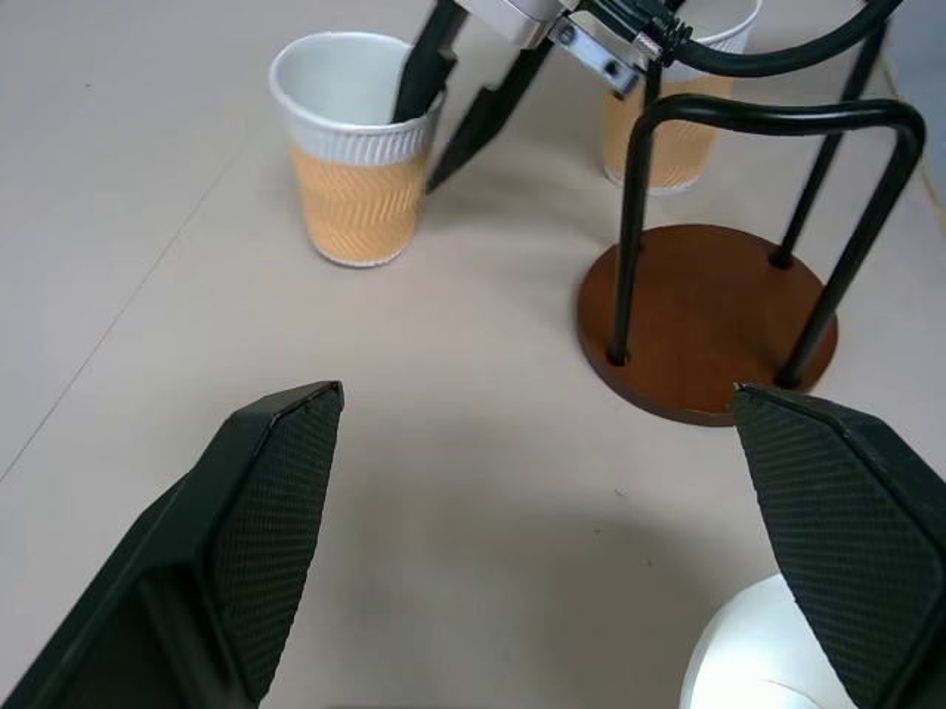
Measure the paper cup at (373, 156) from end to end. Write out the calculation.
Physical size ≈ 10.3 cm
Edges: (341, 32), (398, 252)
Size in the image = sqrt((398 - 341)^2 + (252 - 32)^2) = 227 px
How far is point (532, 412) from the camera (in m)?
0.248
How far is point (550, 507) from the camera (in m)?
0.223
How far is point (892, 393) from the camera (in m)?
0.235
